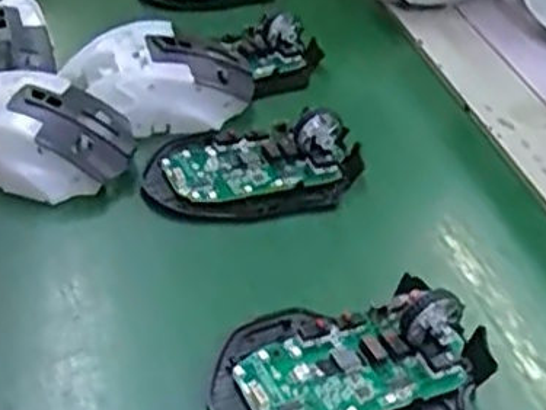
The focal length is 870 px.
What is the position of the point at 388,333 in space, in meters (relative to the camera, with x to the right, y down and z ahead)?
(0.046, 0.052, 0.357)

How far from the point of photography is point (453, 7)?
0.645 metres

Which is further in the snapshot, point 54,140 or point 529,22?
point 529,22

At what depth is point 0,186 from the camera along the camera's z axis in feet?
1.357

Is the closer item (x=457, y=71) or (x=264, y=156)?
(x=264, y=156)

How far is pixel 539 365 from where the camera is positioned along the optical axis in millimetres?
364

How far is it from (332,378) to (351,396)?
0.034 ft

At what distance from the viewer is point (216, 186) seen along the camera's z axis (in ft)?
1.395

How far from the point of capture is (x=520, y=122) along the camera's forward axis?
530 millimetres

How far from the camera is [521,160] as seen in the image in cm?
49.3

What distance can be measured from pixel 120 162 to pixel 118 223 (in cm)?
3.5

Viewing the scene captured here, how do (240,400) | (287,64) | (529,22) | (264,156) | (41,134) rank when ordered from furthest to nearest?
(529,22) > (287,64) > (264,156) > (41,134) > (240,400)

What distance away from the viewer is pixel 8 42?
1.549 ft

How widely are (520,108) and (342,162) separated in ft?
0.485

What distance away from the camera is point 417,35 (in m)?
0.605

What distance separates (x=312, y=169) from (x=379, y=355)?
4.98 inches

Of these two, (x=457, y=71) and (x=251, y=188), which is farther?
(x=457, y=71)

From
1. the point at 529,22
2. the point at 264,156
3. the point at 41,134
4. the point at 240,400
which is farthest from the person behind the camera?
the point at 529,22

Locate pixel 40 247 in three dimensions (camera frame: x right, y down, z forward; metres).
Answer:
(-0.106, 0.020, 0.392)

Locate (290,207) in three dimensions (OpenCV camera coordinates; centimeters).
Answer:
(0.8, 0.1, 42.9)

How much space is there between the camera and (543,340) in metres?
0.377

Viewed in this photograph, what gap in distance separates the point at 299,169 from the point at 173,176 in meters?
0.065

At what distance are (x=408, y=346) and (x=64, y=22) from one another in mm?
516
